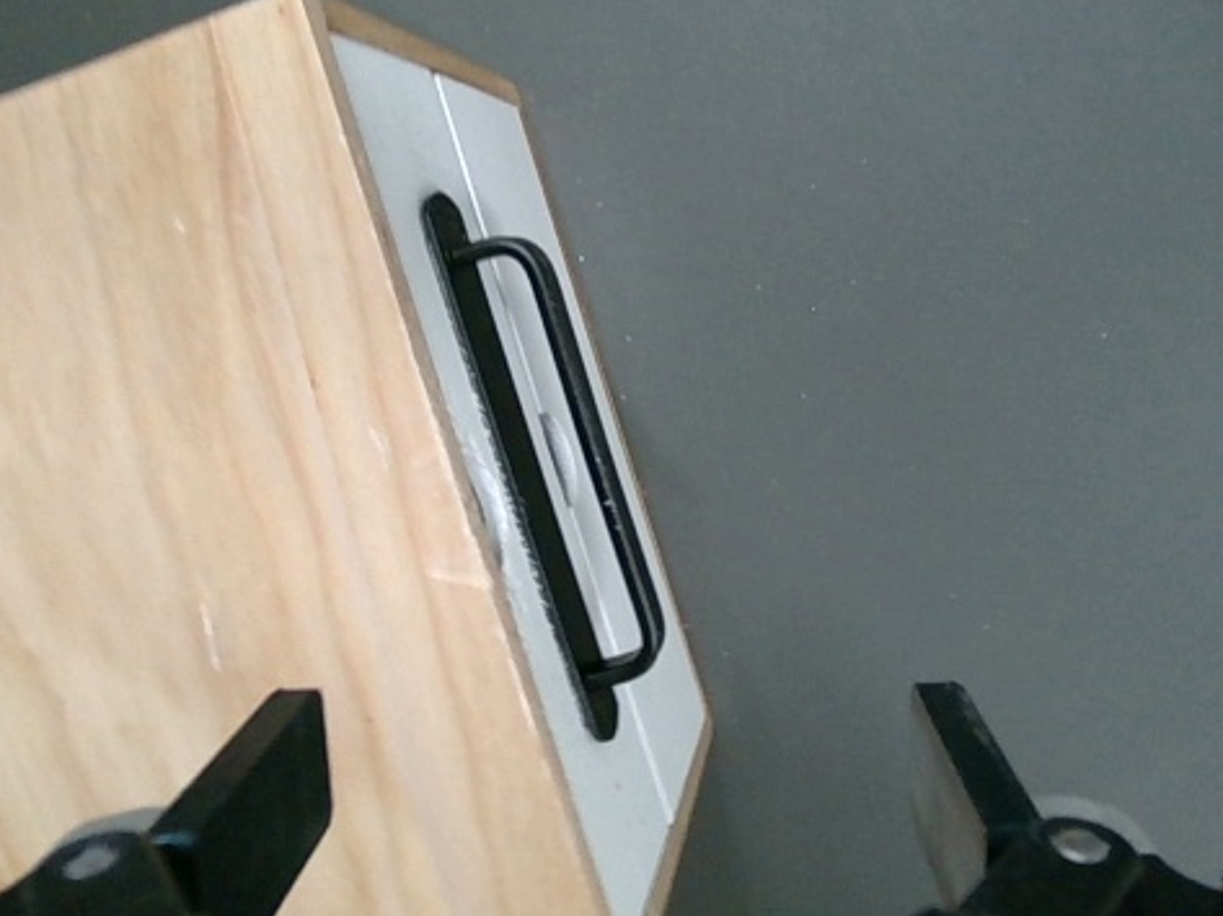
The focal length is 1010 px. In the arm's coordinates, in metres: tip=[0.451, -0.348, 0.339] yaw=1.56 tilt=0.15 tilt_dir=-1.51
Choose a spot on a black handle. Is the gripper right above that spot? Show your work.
Black handle: pixel (601, 671)
Spot straight below the gripper: (769, 428)
Error right in the image ≈ -0.050 m
Error up in the image ≈ -0.065 m
Image right, in the arm's axes = (cos(yaw), sin(yaw)) = (cos(1.56), sin(1.56)) = (0.011, 1.000)
Image up, in the arm's axes = (-sin(yaw), cos(yaw)) = (-1.000, 0.011)
Move = error right * image right + error up * image up = -0.050 * (0.011, 1.000) + (-0.065) * (-1.000, 0.011) = (0.064, -0.051) m
Goal = tip + move = (0.451, -0.348) + (0.064, -0.051) = (0.515, -0.399) m
Length of the move = sqrt(0.064^2 + (-0.051)^2) = 0.082 m
Lined up (within 0.02 m)? 0.082 >= 0.02, so no
